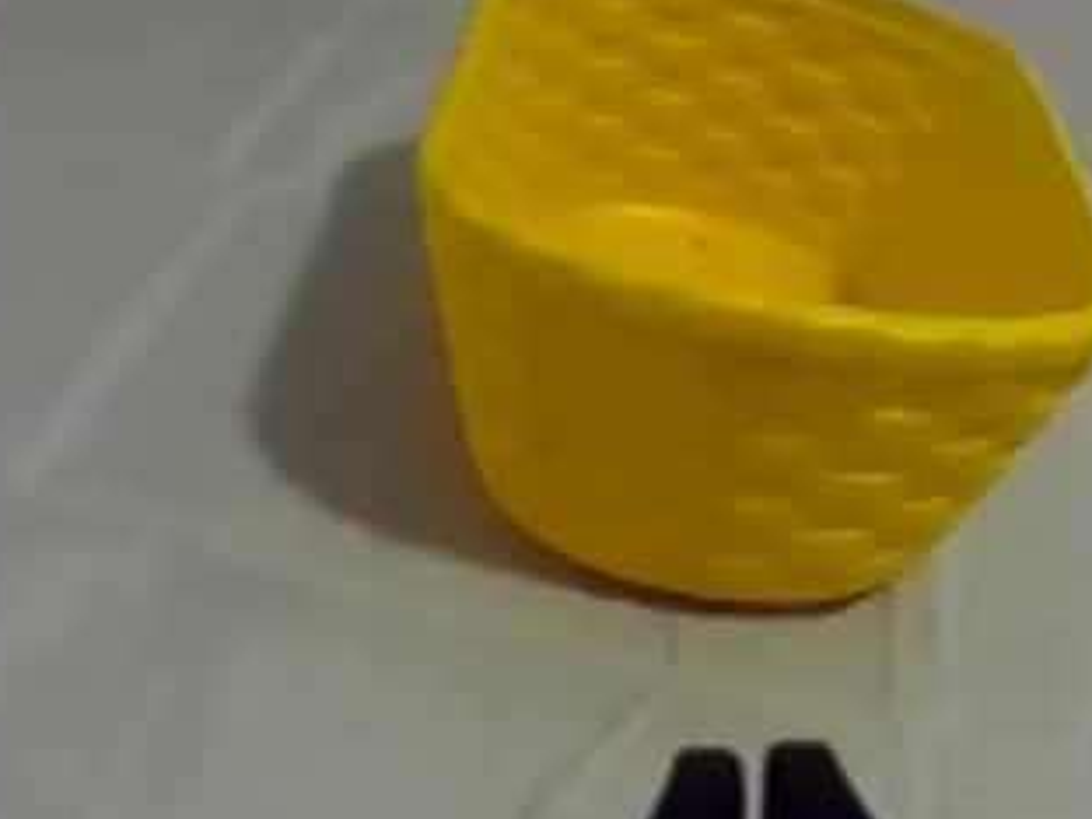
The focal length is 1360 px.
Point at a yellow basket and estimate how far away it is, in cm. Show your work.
Location: (803, 386)
Endpoints: (423, 168), (1062, 397)
Span in pixels = √((1062 − 423)² + (397 − 168)²) = 679 px
Real span ≈ 17.1 cm
Distance from the camera = focal length × real span / span in pixels = 1360 × 17.1 / 679 = 34.3 cm
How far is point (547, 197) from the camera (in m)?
0.48
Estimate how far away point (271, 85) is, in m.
0.56
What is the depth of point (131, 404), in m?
0.39
